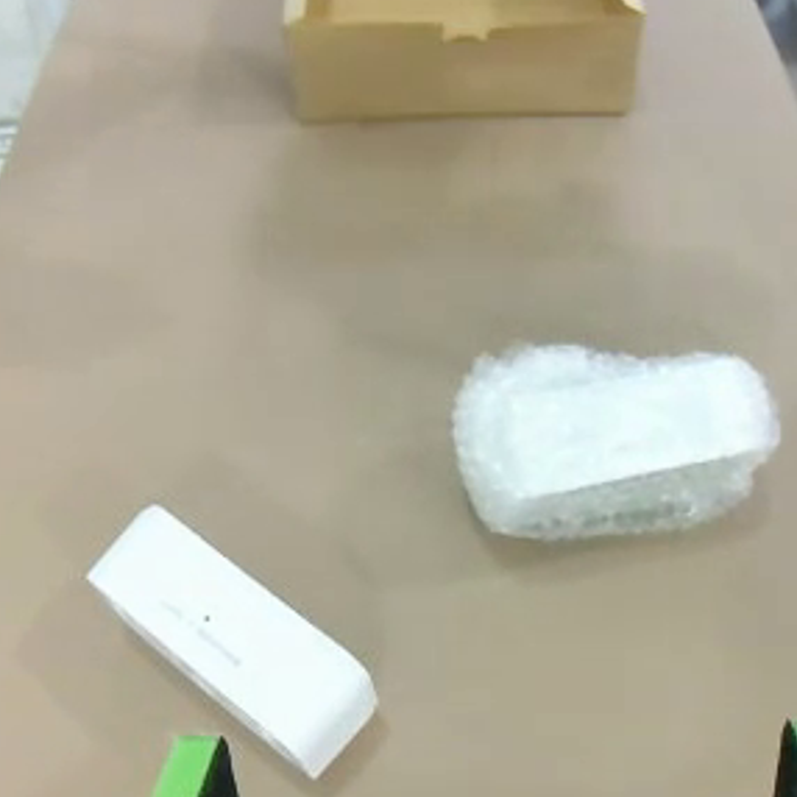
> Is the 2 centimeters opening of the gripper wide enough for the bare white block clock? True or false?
False
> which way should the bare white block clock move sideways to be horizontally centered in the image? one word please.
Right
